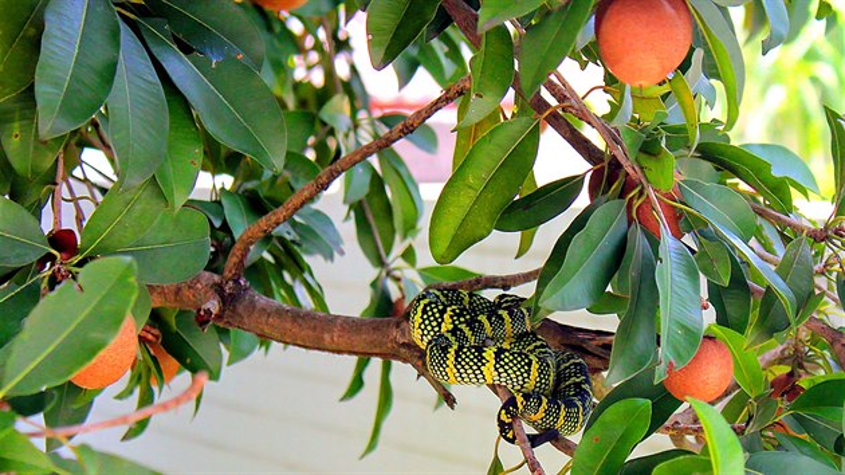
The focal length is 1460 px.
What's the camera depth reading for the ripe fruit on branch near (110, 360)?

1.13 meters.

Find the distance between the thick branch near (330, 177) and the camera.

1.37 meters.

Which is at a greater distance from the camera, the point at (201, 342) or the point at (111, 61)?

The point at (201, 342).

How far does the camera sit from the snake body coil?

1.47 meters.

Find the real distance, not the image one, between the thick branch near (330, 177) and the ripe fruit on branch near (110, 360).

0.32 meters.

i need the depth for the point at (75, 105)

1.10 meters.

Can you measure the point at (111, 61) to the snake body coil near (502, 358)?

0.53 meters.

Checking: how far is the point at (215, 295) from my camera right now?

1.44 meters.

